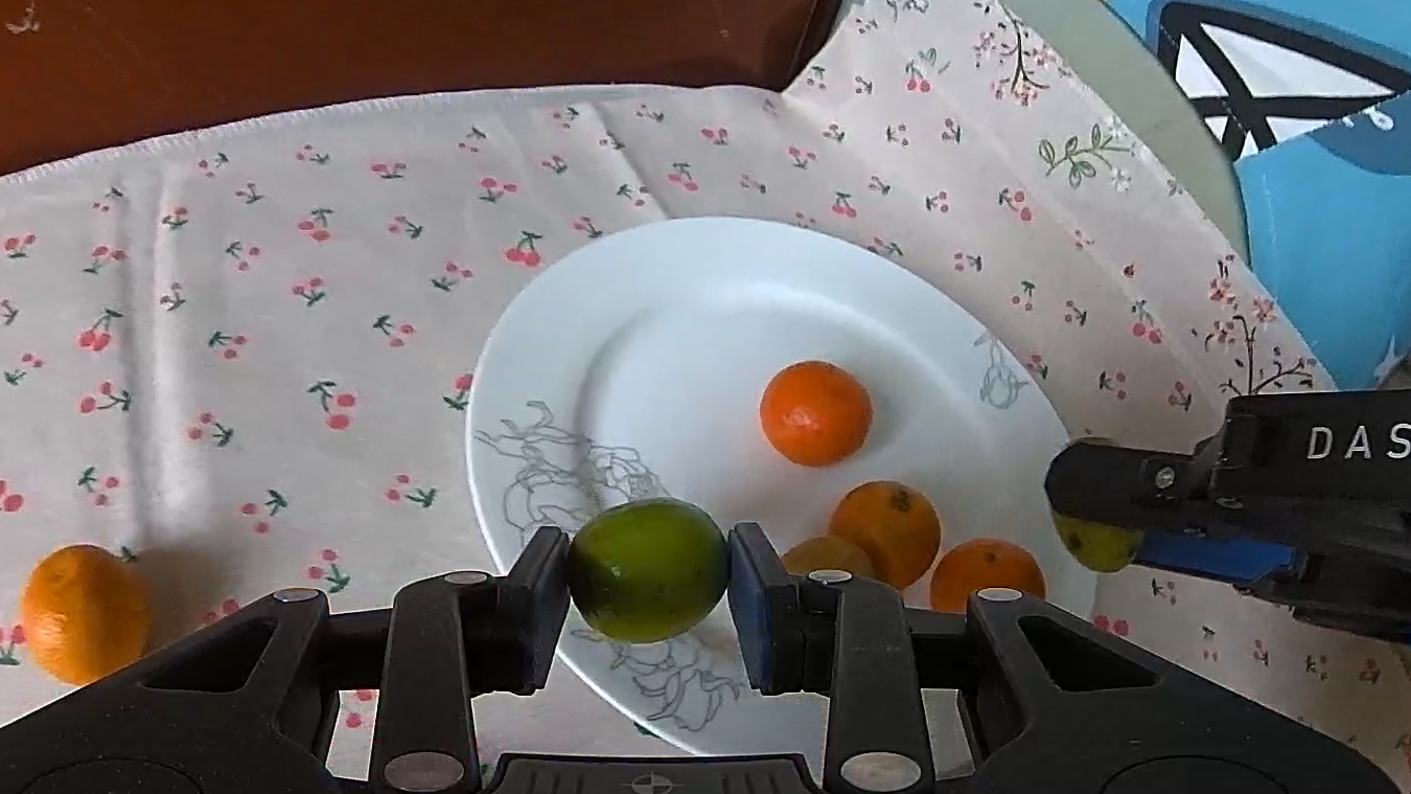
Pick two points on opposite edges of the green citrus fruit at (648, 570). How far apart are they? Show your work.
True size ≈ 2.6 cm
Edges: (626, 503), (671, 636)
Apparent size = √((671 - 626)² + (636 - 503)²) = 140 px
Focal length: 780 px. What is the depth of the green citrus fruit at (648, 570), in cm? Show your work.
Depth = focal length × true size / apparent size = 780 × 2.6 / 140 = 14.5 cm
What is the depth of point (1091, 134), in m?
0.274
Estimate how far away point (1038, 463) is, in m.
0.248
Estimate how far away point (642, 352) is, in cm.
25.1
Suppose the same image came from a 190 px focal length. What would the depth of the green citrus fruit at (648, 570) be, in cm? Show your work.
Depth = focal length × true size / apparent size = 190 × 2.6 / 140 = 3.5 cm
